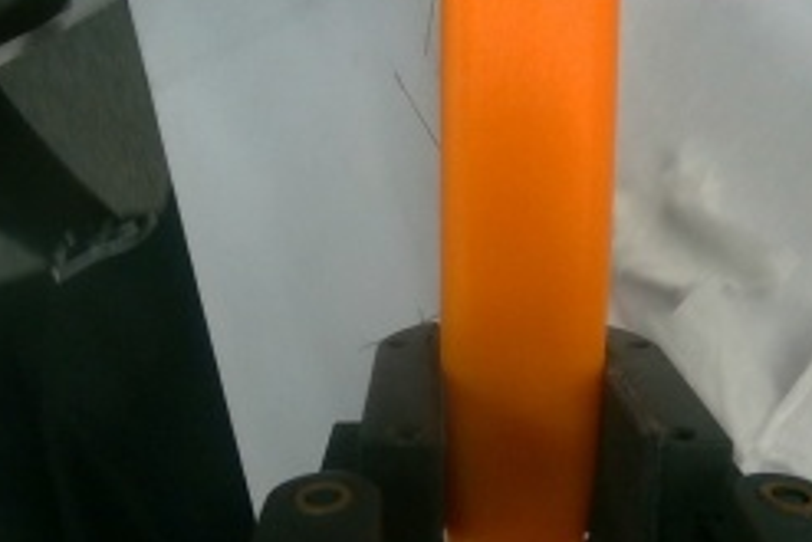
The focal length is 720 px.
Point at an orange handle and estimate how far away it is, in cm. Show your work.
Pixel: (530, 41)
Edges: (442, 344), (603, 345)
Apparent span = √((603 - 442)² + (345 - 344)²) = 161 px
Real span ≈ 2.0 cm
Depth = focal length · real span / apparent span = 720 · 2.0 / 161 = 8.9 cm
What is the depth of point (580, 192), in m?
0.085
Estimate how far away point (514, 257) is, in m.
0.086
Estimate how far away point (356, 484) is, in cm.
7.3
